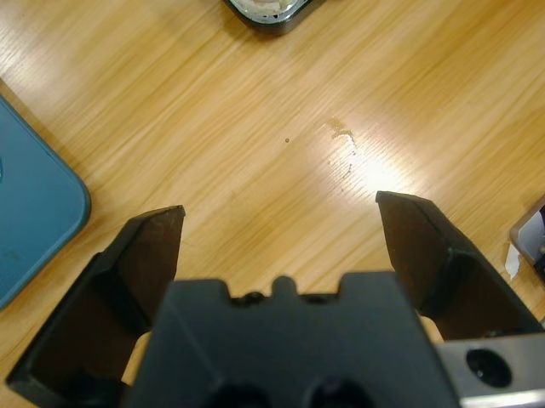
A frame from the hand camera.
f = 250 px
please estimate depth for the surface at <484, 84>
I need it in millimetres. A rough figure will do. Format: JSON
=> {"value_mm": 238}
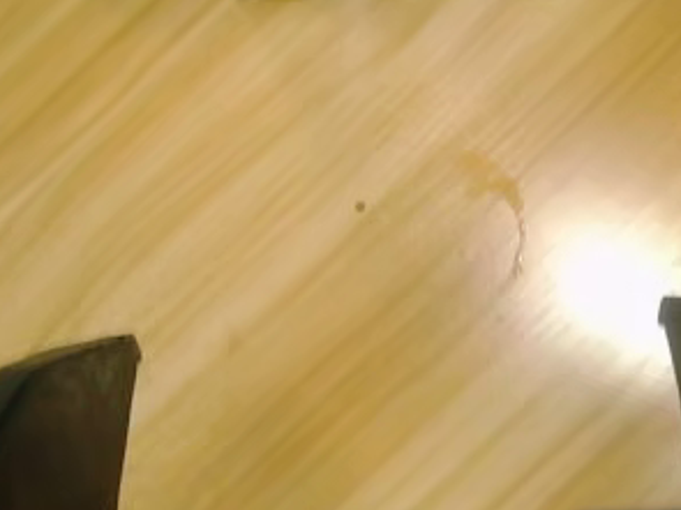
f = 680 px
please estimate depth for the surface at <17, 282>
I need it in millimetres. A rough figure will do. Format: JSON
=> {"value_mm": 268}
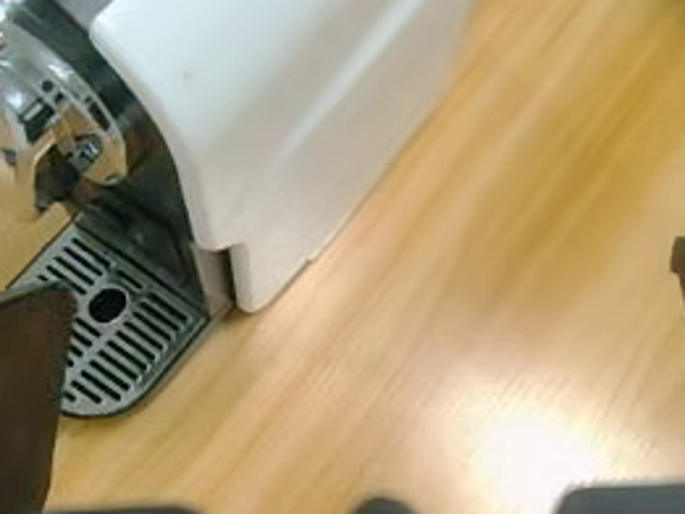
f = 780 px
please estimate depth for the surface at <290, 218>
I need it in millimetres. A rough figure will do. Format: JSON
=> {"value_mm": 344}
